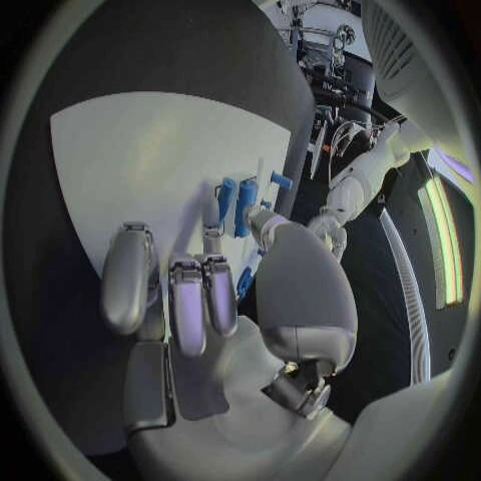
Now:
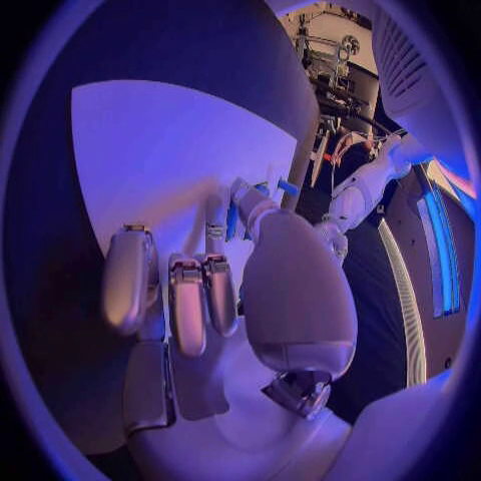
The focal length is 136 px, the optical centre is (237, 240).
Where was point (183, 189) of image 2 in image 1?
[175, 192]
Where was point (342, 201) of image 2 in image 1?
[340, 193]
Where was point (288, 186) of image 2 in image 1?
[282, 180]
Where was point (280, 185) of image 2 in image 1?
[273, 180]
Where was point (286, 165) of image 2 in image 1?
[279, 159]
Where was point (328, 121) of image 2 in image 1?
[325, 112]
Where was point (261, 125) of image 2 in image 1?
[251, 121]
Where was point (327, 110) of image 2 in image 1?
[322, 100]
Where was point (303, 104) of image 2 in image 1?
[296, 96]
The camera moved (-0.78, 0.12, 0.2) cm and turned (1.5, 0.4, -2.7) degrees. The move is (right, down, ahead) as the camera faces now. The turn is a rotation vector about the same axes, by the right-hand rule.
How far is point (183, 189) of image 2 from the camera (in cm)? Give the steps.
In image 1: (175, 192)
Lens distortion: too large to triangulate
Depth by eye ≈ 10.1 cm
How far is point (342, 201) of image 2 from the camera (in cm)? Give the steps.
In image 1: (340, 193)
Lens distortion: too large to triangulate
Depth by eye ≈ 32.4 cm
